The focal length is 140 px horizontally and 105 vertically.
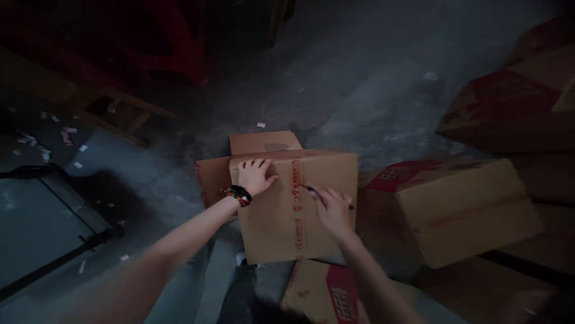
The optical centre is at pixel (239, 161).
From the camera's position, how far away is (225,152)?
805 millimetres

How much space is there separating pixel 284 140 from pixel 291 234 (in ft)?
1.78

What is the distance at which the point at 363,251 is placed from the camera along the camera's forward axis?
0.24 m

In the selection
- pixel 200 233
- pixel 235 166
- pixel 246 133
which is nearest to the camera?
pixel 200 233

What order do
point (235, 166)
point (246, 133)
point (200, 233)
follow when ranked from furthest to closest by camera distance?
point (246, 133) → point (235, 166) → point (200, 233)

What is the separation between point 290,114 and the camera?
0.80 meters

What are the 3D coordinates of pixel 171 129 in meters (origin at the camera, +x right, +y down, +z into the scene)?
(-0.377, -0.238, 0.774)

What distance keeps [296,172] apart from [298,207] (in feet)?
0.51

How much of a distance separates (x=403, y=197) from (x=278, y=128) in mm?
631

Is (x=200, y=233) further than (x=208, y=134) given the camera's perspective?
No

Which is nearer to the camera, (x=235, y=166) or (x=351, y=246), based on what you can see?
(x=351, y=246)

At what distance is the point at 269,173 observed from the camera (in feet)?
1.25

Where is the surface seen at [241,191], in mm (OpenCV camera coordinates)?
(4, 90, 323)

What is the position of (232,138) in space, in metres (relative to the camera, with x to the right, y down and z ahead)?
(-0.037, -0.171, 0.773)

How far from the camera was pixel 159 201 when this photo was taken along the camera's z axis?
831mm

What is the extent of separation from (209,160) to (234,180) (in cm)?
30.2

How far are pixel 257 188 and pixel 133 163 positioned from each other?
799mm

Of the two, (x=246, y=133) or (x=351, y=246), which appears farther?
(x=246, y=133)

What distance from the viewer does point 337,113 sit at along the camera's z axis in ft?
2.67

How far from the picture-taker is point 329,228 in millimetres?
283

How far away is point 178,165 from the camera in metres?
0.79

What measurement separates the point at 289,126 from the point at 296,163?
1.627 ft

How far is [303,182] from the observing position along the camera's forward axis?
0.41m
